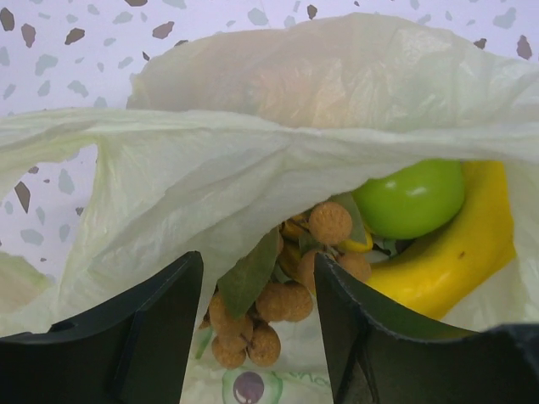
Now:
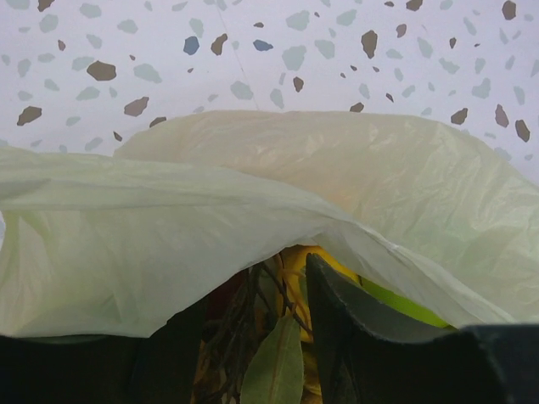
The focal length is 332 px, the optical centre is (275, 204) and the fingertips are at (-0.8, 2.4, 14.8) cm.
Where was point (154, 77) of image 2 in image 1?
[179, 3]
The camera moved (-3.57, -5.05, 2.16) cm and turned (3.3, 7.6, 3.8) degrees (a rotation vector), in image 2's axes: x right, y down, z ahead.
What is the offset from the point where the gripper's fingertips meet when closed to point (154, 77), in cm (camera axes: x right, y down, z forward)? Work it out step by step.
Match in image 1: (179, 3)
Lens distortion: small
Without the rotation = (179, 3) rotated by (-3.3, -7.6, -3.8) degrees = (120, 27)
Parallax in y = 27 − 77 = -50 px
Pixels from centre = 27 − 204 = -177 px
Depth = (focal length × move down − pixels from centre × move ahead) / parallax = (332 × (-5.05) − (-177) × 2.16) / (-50) = (-1676.6 − (-382.32)) / (-50) = -1294.28 / (-50) = 25.9 cm
Right of the camera ≈ -9.6 cm
Down from the camera ≈ -10.1 cm
Offset = (right, down, depth) − fingertips = (-9.6, -10.1, 25.9) − (-0.8, 2.4, 14.8) = (-8.8, -12.5, 11.1) cm
Would the fingertips close on that exact spot? no
